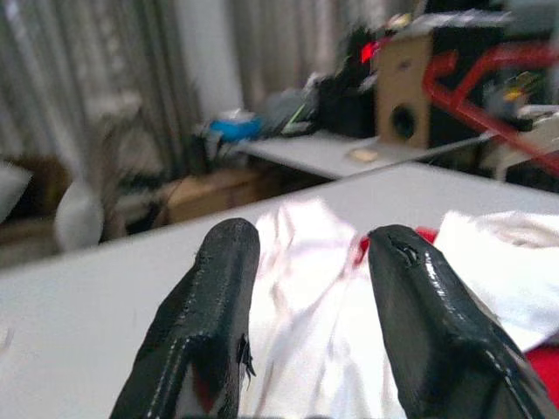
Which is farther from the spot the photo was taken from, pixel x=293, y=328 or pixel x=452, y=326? Pixel x=293, y=328
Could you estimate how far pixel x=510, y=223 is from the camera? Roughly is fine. 49 cm
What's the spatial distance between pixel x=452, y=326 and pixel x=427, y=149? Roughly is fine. 108 cm
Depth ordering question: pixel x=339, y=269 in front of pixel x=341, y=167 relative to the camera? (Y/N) Y
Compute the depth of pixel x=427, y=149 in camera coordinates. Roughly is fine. 104 cm
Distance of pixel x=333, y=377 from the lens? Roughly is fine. 28 cm
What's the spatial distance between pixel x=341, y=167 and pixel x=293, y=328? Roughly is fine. 74 cm
